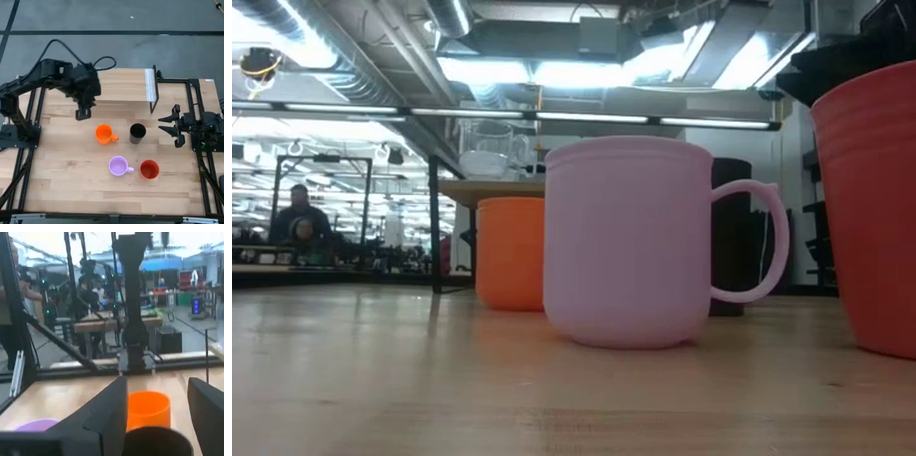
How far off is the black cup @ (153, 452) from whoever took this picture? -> 242 millimetres.
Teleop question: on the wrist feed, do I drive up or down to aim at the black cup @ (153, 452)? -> Down.
